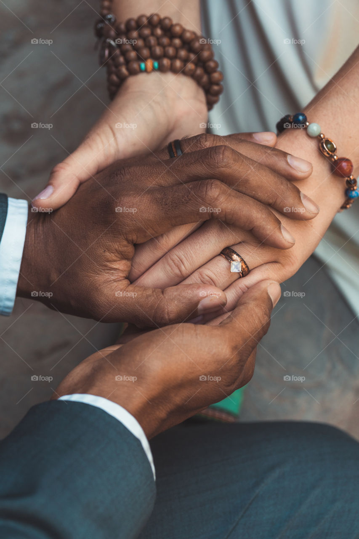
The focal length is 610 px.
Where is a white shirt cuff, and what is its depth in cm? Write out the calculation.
Position in the image: (117, 415)
Edges: (76, 393), (155, 471)
Apparent size = √((155 - 76)² + (471 - 393)²) = 111 px
Real size ≈ 6.7 cm
Depth = focal length × real size / apparent size = 610 × 6.7 / 111 = 36.8 cm
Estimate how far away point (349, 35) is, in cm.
52.8
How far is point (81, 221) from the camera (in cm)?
47.9
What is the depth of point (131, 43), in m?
0.546
